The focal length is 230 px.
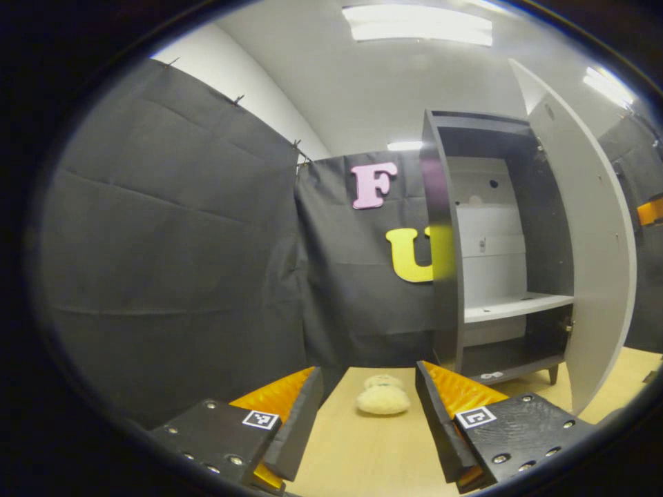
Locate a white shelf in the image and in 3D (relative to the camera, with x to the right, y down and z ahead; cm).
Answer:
(516, 305), at (50.3, 18.1, 43.4)

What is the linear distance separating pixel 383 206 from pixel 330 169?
0.510m

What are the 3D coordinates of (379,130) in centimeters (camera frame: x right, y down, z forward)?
(65.3, -201.9, 283.6)

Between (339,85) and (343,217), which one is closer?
(343,217)

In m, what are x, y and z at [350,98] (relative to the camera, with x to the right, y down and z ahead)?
(0.148, -2.135, 2.167)

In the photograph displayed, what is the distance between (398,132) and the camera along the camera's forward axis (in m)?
2.812

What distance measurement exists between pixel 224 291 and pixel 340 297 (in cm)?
61.2

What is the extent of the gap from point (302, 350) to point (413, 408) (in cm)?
76.2

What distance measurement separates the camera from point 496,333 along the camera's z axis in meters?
0.595

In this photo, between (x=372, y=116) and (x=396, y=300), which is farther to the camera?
(x=372, y=116)

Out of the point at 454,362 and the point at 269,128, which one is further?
the point at 269,128

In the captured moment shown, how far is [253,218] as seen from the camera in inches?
41.12

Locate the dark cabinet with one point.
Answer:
[436, 235]

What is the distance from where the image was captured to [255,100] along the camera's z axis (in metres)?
1.550

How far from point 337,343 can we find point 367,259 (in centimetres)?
55.5

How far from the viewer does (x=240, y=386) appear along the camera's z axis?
2.299 feet

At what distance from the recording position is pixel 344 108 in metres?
2.387

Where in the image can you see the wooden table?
[364, 455]

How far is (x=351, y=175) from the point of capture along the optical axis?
1394 mm

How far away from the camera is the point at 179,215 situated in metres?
0.662
